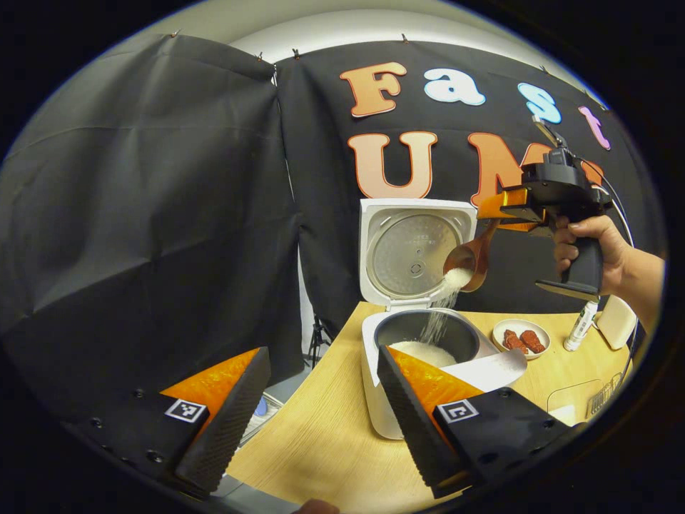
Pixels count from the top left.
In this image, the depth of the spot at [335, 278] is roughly 1051 mm.
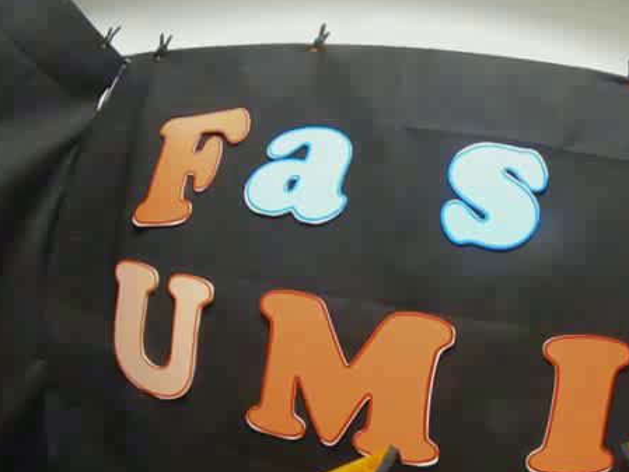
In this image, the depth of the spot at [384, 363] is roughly 722 mm.
